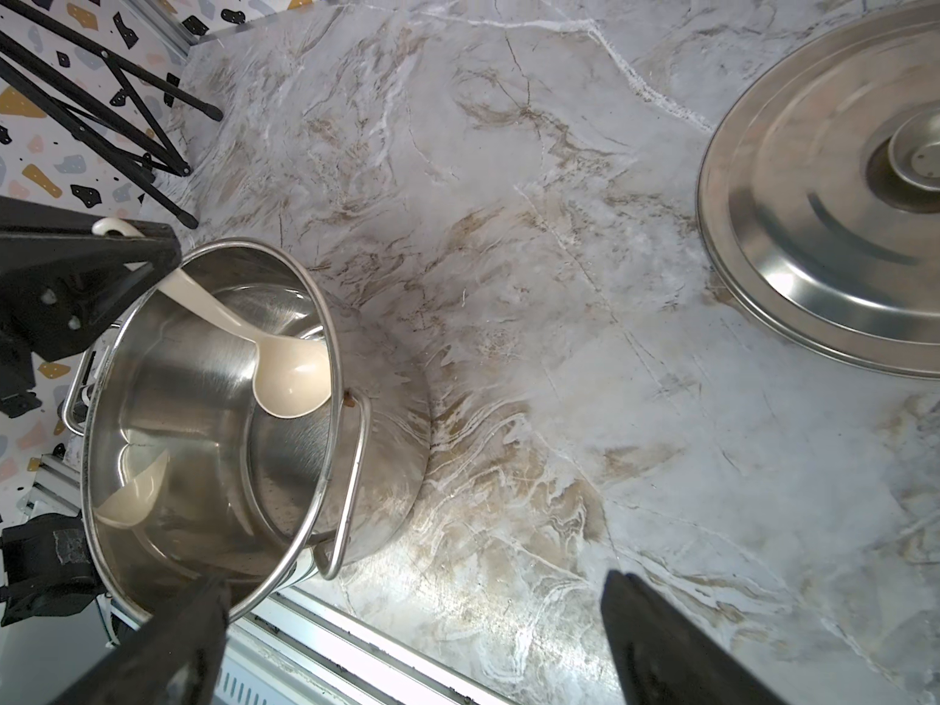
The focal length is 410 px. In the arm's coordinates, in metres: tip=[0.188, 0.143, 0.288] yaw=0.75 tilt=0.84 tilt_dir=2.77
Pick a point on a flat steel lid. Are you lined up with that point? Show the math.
Flat steel lid: at (856, 219)
Where the gripper would land if lowered straight down: (567, 517)
Gap right in the picture ≈ 0.210 m
Gap up in the picture ≈ 0.191 m
Picture right, in the arm's axes = (cos(yaw), sin(yaw)) = (cos(0.75), sin(0.75)) = (0.732, 0.682)
Picture up, in the arm's axes = (-sin(yaw), cos(yaw)) = (-0.682, 0.732)
Move = gap right · picture right + gap up · picture up = 0.210 · (0.732, 0.682) + 0.191 · (-0.682, 0.732) = (0.023, 0.283) m
Goal = tip + move = (0.188, 0.143) + (0.023, 0.283) = (0.211, 0.426) m
Distance to move = √(0.023² + 0.283²) = 0.284 m
Lined up (within 0.02 m)? 0.284 ≥ 0.02, so no
